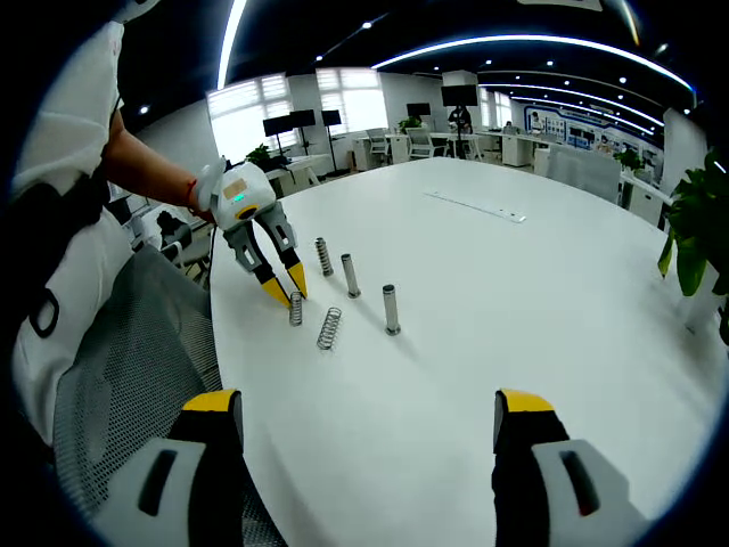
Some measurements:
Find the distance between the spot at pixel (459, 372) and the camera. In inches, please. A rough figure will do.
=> 8 inches.
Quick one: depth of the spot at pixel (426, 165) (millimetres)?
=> 1003 millimetres, roughly.
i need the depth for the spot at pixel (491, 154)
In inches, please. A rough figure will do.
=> The spot at pixel (491, 154) sits about 198 inches away.
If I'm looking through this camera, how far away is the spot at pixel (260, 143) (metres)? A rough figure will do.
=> It's 3.64 metres away.
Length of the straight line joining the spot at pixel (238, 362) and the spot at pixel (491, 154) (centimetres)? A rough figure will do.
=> Around 679 centimetres.
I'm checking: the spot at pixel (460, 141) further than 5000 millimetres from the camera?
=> No
